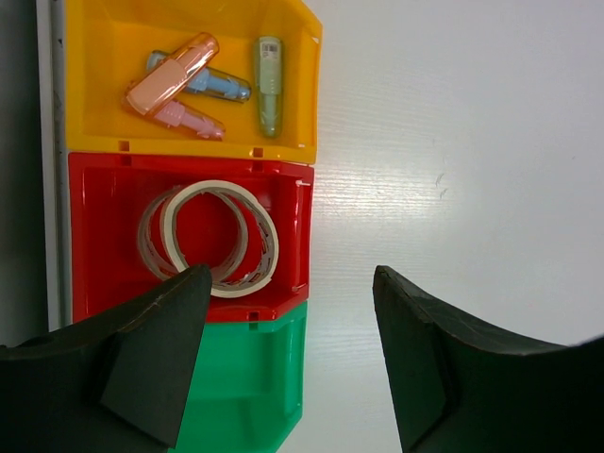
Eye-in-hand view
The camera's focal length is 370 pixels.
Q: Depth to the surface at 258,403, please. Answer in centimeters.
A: I'd estimate 35.7 centimeters.
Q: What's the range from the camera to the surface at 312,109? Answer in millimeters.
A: Around 305 millimeters.
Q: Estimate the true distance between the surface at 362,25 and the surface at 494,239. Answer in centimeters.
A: Straight line: 26.6 centimeters.
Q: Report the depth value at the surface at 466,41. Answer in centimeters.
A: It's 36.9 centimeters away.
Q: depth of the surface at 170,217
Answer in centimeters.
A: About 25.5 centimeters.
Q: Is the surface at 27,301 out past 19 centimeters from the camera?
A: Yes
